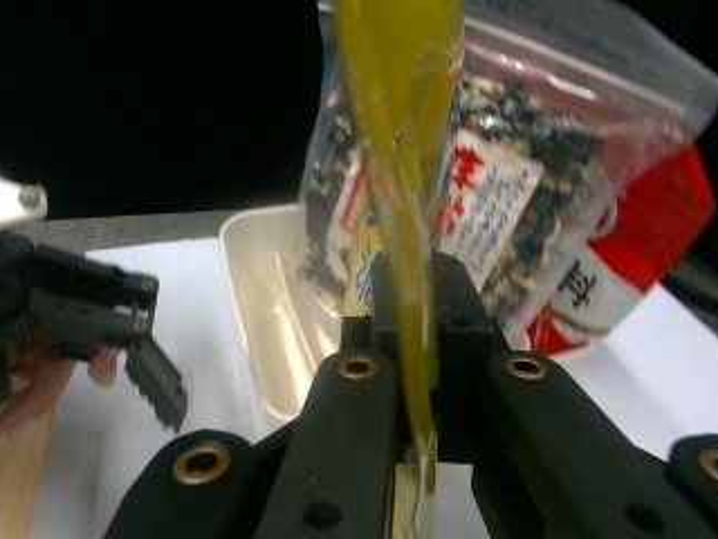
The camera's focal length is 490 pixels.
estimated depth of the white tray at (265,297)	0.369 m
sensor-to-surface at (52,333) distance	0.202 m
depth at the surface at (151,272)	0.411 m
